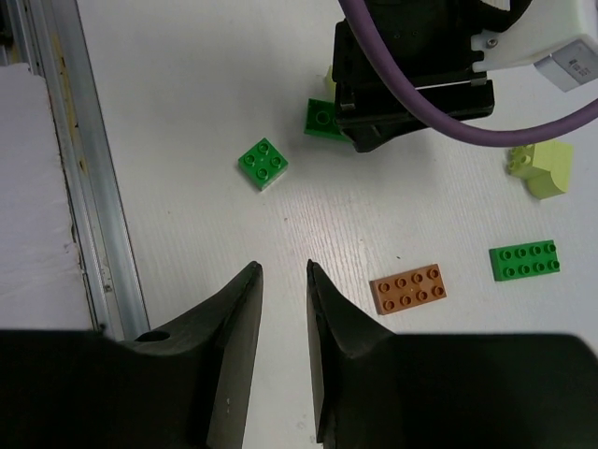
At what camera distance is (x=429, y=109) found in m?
0.156

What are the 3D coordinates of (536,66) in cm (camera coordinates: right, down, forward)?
(13.2, -9.1, 20.1)

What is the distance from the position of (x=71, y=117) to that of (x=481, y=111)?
0.334m

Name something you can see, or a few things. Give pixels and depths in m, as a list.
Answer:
- orange brick (409, 289): 0.330 m
- lime brick (543, 169): 0.337 m
- small green brick (263, 162): 0.318 m
- metal table rail (84, 186): 0.320 m

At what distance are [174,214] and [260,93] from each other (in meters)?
0.139

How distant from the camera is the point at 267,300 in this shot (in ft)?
1.051

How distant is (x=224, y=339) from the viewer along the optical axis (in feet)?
0.260

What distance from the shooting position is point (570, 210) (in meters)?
0.370

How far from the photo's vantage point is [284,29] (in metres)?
0.357

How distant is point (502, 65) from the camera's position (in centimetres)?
20.4

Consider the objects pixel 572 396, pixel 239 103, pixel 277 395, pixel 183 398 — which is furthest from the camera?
pixel 239 103

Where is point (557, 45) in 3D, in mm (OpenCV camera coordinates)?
(132, -94, 185)

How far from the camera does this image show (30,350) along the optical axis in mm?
33

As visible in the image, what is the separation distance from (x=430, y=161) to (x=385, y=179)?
51 mm

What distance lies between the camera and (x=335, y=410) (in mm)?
60

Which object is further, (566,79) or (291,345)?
(291,345)

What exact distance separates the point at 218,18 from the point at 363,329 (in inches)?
14.30

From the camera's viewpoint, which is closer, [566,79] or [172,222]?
[566,79]
